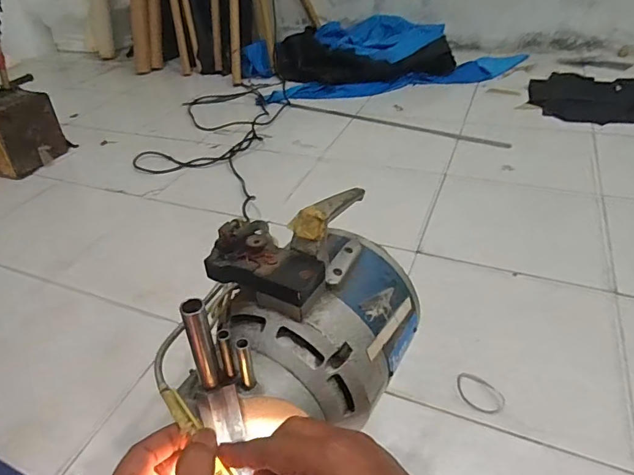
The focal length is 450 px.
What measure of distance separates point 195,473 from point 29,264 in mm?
1039

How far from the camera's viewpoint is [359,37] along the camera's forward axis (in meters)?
2.135

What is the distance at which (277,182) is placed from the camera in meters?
1.371

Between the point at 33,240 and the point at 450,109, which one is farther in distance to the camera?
the point at 450,109

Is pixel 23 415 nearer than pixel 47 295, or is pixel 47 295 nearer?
pixel 23 415

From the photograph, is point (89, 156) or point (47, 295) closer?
point (47, 295)

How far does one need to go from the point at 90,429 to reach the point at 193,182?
0.795 meters

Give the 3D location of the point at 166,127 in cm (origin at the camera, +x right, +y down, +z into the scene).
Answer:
(-59.7, -44.0, 176.1)

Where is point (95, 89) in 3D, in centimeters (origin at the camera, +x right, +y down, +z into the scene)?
(-104.3, -70.0, 205.5)

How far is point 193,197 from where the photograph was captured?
4.372 ft

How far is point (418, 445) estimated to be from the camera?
70.6cm

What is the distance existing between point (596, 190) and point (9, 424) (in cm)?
145.2

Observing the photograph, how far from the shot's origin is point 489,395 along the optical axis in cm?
79.0

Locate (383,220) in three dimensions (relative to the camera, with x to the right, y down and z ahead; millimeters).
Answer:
(222, -57, 1563)

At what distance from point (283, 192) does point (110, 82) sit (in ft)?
4.339

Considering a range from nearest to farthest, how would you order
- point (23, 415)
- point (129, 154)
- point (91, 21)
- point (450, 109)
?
point (23, 415) → point (129, 154) → point (450, 109) → point (91, 21)

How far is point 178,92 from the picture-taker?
2.046m

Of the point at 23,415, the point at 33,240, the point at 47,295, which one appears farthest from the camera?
the point at 33,240

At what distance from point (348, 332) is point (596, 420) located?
2.028ft

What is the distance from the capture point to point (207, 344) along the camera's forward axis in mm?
298

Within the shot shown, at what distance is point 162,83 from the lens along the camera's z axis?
2.128 meters

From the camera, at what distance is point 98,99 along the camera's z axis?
6.558 feet

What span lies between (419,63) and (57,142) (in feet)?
4.902
